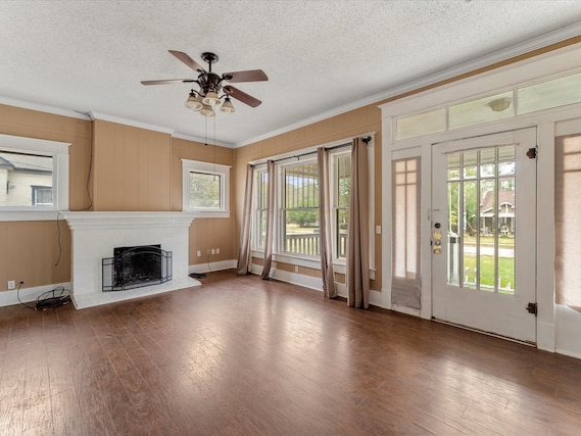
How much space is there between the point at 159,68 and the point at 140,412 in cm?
334

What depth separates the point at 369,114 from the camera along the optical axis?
417 centimetres

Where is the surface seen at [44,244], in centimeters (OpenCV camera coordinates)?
(-385, 41, 427)

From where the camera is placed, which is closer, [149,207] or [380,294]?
[380,294]

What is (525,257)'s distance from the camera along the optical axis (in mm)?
2927

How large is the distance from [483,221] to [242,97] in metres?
2.95

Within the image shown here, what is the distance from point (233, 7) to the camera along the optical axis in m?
2.29

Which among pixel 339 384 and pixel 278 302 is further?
pixel 278 302

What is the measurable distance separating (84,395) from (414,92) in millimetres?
4569

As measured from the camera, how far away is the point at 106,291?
4463 millimetres

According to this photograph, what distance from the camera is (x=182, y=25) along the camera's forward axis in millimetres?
2466

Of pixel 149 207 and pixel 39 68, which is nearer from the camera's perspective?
pixel 39 68

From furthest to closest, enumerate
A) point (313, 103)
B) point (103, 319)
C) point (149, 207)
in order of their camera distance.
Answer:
point (149, 207) → point (313, 103) → point (103, 319)

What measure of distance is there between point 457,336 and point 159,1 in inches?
166

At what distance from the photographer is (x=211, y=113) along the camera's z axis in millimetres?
2986

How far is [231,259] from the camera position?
665 cm

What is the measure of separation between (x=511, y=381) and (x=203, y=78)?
371cm

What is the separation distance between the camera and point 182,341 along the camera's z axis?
289 cm

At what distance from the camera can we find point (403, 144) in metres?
3.78

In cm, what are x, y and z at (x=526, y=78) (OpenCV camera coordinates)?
(234, -139, 290)

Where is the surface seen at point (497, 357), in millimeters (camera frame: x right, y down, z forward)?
(1878, 1272, 2644)

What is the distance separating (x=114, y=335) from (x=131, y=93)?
311 centimetres

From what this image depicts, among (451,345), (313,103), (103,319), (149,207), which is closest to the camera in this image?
(451,345)
